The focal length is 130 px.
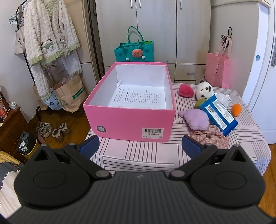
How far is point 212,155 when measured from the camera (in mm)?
76

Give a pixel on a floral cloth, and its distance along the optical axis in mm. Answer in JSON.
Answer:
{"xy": [210, 138], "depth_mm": 275}

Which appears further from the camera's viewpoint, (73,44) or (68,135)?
(68,135)

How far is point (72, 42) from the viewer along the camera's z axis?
988 mm

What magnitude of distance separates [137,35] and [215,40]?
73.0 cm

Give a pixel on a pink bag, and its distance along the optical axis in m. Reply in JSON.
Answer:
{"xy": [218, 70], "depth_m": 0.818}

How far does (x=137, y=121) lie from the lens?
10.85 inches

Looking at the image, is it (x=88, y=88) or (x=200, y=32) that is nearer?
(x=200, y=32)

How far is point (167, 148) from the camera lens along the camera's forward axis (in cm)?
30.6

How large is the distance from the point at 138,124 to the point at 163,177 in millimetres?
225

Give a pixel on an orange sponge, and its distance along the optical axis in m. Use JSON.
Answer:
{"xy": [237, 109], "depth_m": 0.365}

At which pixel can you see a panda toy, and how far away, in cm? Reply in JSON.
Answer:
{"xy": [205, 89], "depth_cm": 40.9}

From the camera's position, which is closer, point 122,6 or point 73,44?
point 122,6

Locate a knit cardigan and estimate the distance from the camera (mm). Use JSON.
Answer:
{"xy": [48, 34], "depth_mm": 721}

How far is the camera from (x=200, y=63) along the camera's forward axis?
117.0 cm

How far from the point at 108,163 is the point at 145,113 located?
6.23 inches

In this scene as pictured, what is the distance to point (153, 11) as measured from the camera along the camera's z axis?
87.5 cm

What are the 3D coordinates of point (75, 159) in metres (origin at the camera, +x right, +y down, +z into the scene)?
(-0.042, 0.035, 0.073)

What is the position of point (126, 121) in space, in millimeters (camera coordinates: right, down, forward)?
(-28, 33, 281)

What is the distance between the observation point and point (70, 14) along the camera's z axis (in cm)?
89.3

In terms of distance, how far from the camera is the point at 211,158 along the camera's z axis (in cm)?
7.6

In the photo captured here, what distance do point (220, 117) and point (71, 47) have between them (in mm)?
1264

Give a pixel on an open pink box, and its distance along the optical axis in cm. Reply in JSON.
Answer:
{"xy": [131, 119], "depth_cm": 27.4}
